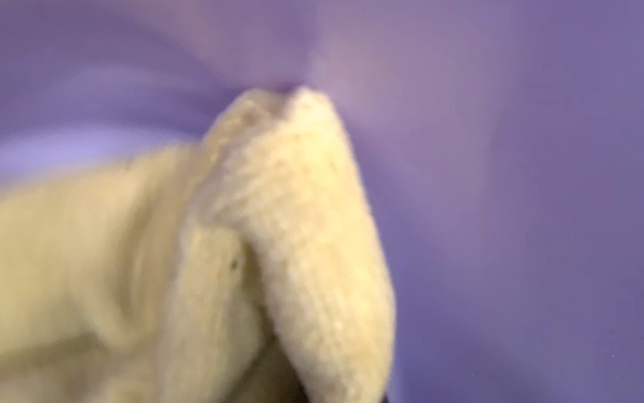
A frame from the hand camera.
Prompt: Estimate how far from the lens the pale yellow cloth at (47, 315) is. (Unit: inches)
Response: 3.7

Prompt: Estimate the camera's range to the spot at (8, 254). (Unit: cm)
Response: 9.3

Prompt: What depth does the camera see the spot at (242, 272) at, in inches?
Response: 3.1

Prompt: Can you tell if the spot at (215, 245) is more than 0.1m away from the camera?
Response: No

